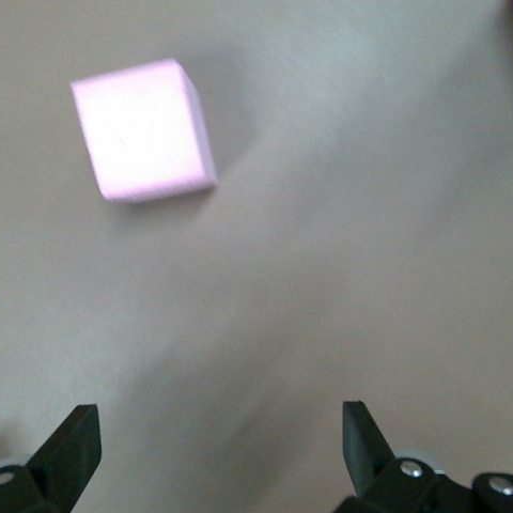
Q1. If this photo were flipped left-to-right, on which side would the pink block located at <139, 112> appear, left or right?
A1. right

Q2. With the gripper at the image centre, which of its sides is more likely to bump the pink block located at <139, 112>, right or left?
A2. left

